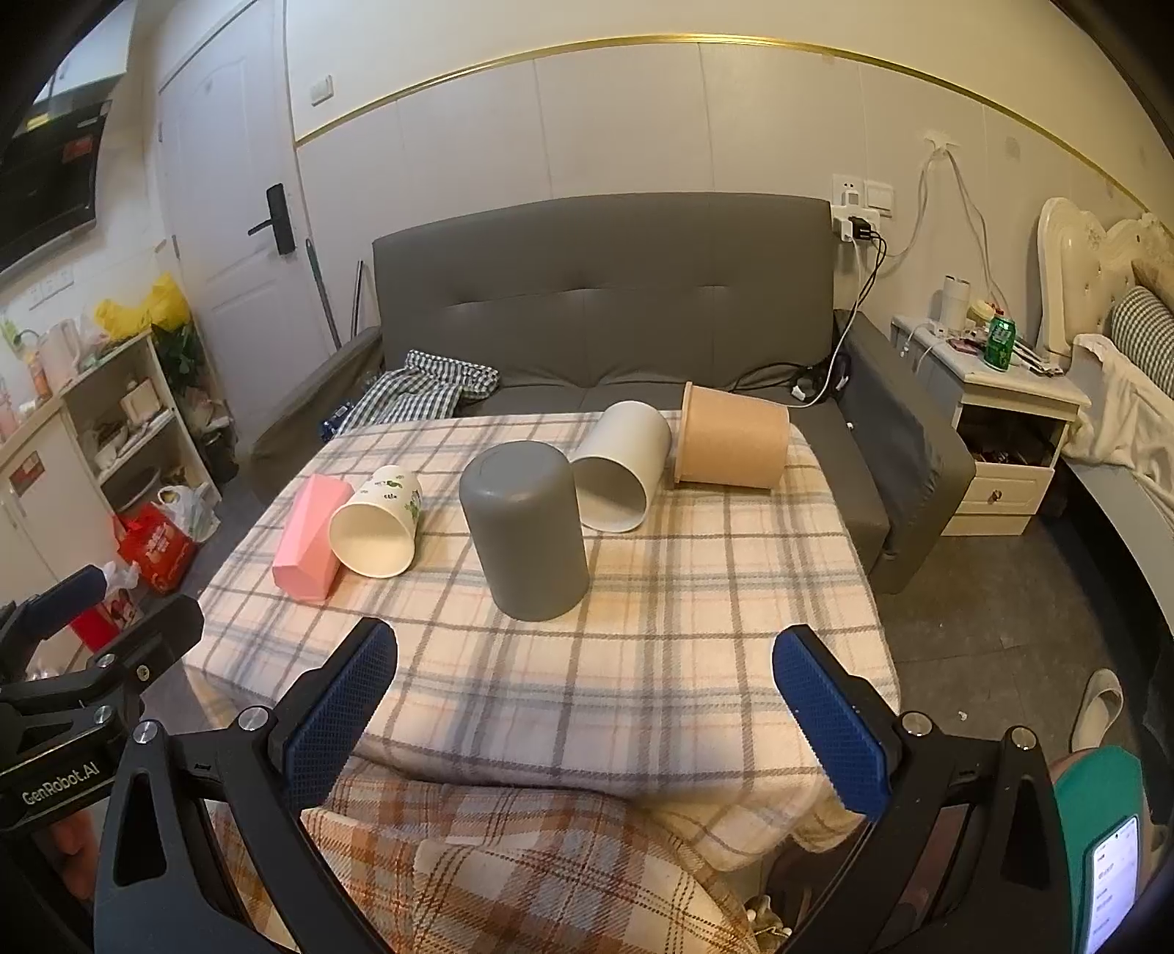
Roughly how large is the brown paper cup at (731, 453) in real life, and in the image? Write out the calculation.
Actual size ≈ 7.6 cm
Edge pixels: (727, 486), (739, 394)
Size in pixels = √((739 - 727)² + (486 - 394)²) = 93 px
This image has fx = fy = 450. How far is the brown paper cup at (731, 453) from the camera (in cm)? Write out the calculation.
Depth = focal length · actual size / size in pixels = 450 · 7.6 / 93 = 36.8 cm
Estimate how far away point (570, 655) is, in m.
0.267
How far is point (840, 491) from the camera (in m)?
0.676
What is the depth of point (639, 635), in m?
0.274
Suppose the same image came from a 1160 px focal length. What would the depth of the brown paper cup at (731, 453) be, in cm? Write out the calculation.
Depth = focal length · actual size / size in pixels = 1160 · 7.6 / 93 = 94.8 cm
